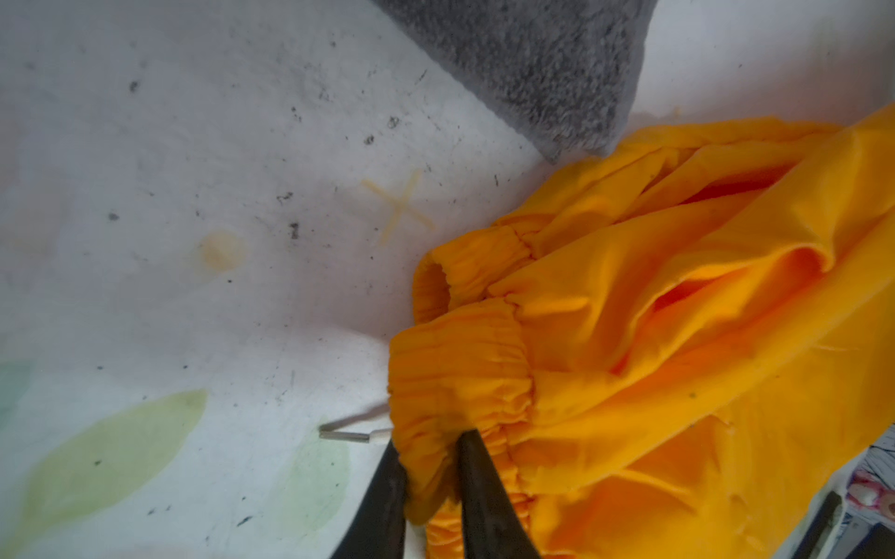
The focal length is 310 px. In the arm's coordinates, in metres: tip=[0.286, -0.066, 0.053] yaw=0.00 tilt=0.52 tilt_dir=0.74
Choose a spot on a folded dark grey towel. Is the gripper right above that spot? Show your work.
Folded dark grey towel: at (533, 63)
Where the gripper would land: (434, 451)
Gap right in the picture ≈ 0.035 m
Gap up in the picture ≈ 0.111 m
Picture right, in the arm's axes = (cos(yaw), sin(yaw)) = (cos(0.00), sin(0.00)) = (1.000, 0.000)
Picture up, in the arm's axes = (-sin(yaw), cos(yaw)) = (0.000, 1.000)
Move = gap right × picture right + gap up × picture up = 0.035 × (1.000, 0.000) + 0.111 × (0.000, 1.000) = (0.035, 0.111) m
Target = tip + move = (0.286, -0.066) + (0.035, 0.111) = (0.321, 0.045) m
Length of the move = √(0.035² + 0.111²) = 0.116 m
Lined up (within 0.02 m)? 0.116 ≥ 0.02, so no
